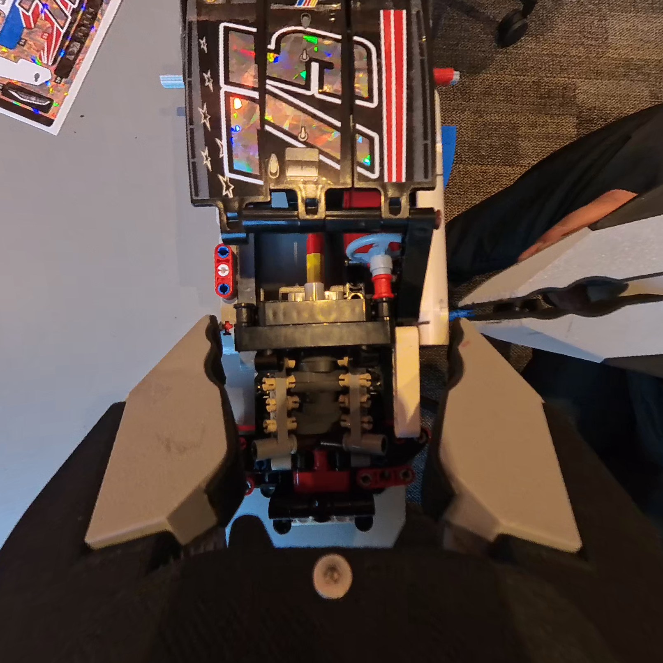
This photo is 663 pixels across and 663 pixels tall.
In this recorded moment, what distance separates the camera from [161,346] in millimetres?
161

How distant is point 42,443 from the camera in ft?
0.509

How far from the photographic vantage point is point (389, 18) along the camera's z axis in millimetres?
102

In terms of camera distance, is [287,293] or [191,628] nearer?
[191,628]

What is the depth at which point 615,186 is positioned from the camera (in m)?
0.359

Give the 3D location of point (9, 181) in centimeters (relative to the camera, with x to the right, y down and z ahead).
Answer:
(-15.7, -7.2, 16.7)

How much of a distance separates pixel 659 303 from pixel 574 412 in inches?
12.09

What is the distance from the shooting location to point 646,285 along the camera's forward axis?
0.551 feet

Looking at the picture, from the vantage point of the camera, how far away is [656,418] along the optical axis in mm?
320

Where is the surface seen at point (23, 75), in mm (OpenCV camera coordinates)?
(-153, -126, 172)

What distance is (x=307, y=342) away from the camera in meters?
0.112

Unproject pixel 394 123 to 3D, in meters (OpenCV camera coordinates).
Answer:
(0.018, -0.059, 0.097)

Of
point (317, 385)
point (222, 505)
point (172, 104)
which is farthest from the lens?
point (172, 104)

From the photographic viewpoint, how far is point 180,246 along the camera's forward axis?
16.6cm

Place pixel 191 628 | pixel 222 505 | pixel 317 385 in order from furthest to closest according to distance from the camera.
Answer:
pixel 317 385, pixel 222 505, pixel 191 628

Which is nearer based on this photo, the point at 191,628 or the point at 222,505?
the point at 191,628

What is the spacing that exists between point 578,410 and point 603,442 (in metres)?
0.044

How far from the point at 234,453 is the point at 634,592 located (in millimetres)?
74

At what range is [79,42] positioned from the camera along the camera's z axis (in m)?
0.174

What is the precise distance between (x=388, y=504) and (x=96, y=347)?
16.0cm

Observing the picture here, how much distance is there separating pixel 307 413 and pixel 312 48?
0.115m

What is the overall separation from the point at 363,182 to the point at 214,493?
8.7cm

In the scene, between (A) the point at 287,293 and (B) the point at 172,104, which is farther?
(B) the point at 172,104
